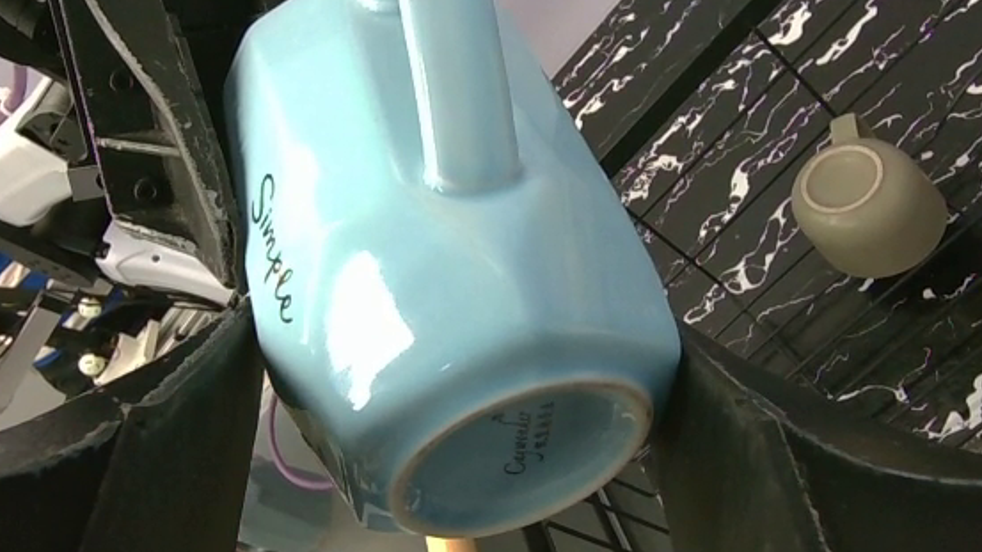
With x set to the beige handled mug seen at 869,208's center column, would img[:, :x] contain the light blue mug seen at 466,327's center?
yes
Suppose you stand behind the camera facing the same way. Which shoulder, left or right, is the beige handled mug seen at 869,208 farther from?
left
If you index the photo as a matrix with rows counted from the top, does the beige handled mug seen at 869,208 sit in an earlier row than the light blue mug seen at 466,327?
yes
